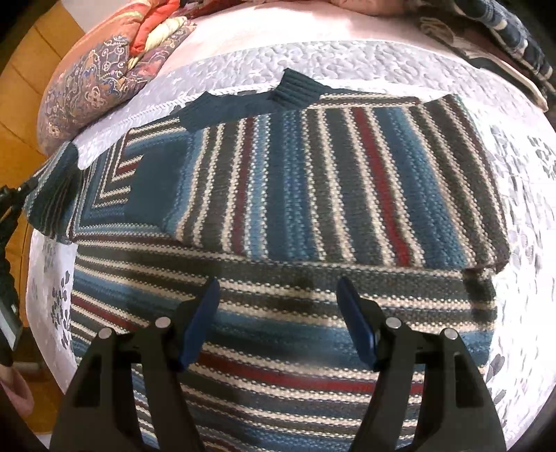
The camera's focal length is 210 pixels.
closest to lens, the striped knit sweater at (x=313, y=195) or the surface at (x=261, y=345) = surface at (x=261, y=345)
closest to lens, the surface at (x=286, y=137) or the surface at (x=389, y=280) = surface at (x=389, y=280)
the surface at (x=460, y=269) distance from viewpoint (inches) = 4
